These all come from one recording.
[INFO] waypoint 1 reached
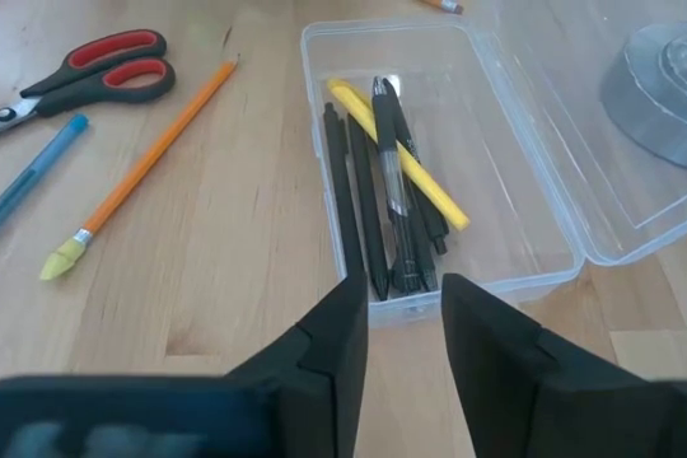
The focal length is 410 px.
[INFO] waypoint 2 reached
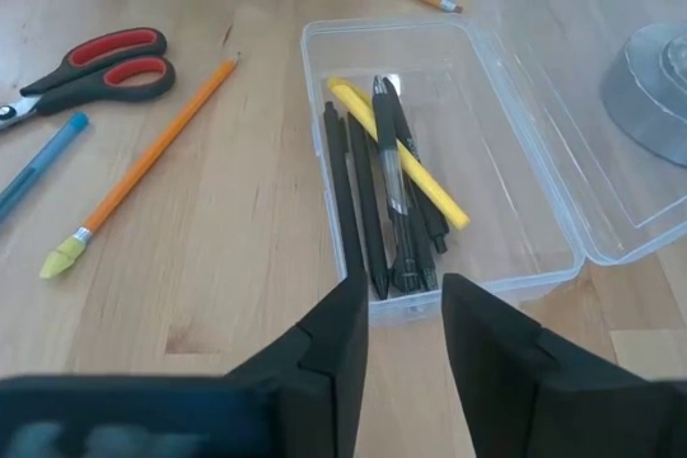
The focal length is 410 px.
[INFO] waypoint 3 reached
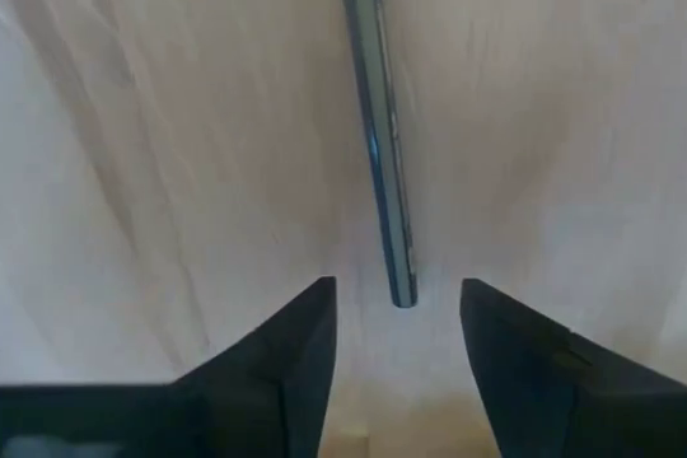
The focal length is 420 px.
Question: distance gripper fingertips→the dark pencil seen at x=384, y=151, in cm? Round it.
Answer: 4

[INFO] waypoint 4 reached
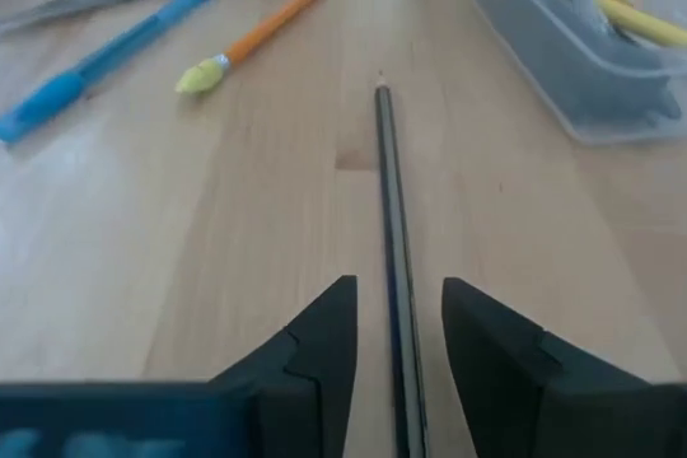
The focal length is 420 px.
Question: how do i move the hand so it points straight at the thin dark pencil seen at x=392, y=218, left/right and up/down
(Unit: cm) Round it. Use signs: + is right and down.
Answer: (0, -1)

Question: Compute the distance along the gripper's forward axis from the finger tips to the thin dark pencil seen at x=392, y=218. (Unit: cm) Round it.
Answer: 4

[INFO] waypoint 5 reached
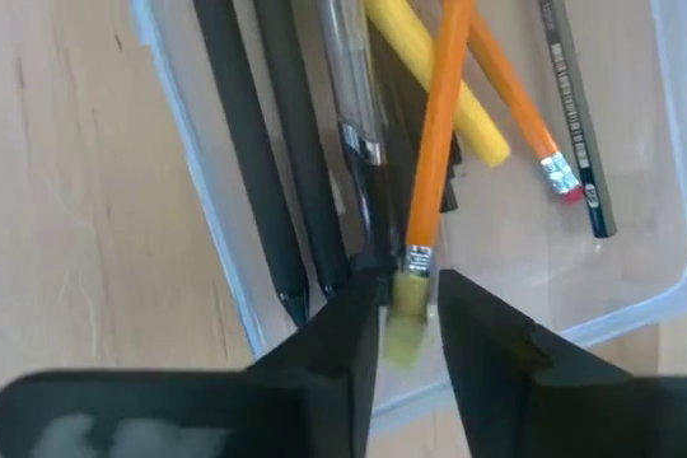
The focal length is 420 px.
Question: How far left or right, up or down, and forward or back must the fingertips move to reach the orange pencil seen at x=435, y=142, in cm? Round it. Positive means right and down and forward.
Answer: (1, -4, 1)

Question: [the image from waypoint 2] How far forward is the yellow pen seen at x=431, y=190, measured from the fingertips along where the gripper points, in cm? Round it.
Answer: 14

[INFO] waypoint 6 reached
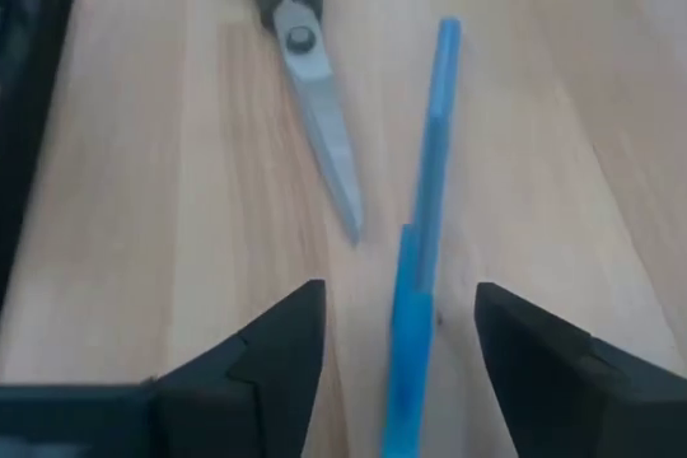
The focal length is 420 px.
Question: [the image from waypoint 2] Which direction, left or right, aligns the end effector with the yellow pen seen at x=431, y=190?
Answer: right

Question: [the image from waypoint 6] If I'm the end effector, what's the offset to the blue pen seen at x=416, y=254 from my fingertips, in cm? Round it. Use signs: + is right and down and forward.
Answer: (0, 0, 2)

